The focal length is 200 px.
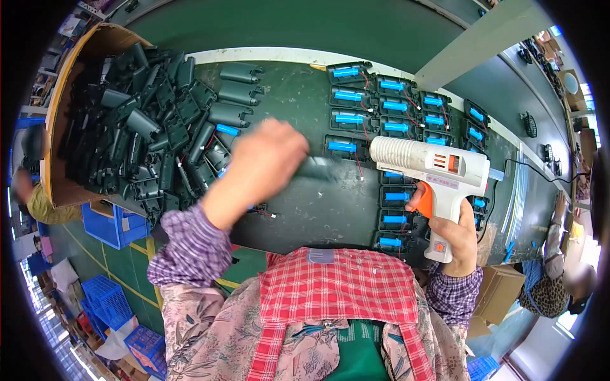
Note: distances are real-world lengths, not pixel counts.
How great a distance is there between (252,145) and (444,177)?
9.60 inches

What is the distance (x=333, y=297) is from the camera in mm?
222

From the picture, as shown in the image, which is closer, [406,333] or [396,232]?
[406,333]

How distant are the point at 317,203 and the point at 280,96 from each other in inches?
8.83

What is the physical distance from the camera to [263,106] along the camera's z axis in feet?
1.149

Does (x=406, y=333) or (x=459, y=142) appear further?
(x=459, y=142)

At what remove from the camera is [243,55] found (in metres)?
0.338

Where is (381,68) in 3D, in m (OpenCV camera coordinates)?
(0.158, -0.279, 0.339)

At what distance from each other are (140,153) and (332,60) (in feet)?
1.549

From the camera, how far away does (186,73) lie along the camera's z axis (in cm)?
32.7

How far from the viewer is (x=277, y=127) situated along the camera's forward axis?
0.243 m

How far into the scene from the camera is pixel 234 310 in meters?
0.198

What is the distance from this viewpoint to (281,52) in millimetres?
337

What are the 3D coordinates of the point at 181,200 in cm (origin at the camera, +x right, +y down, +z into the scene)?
(-26.7, 1.0, 35.0)

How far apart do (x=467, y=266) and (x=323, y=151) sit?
32.4cm

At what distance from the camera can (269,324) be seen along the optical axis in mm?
189

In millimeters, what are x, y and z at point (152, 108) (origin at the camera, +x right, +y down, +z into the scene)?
(-354, -199, 305)

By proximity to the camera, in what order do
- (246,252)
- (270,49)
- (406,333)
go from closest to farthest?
(406,333) < (270,49) < (246,252)

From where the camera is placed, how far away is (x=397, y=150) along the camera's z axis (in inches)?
9.29

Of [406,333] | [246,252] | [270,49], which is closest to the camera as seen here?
[406,333]

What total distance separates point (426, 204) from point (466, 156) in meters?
0.094

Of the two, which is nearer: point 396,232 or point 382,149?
point 382,149

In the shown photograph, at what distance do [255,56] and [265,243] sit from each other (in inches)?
16.05
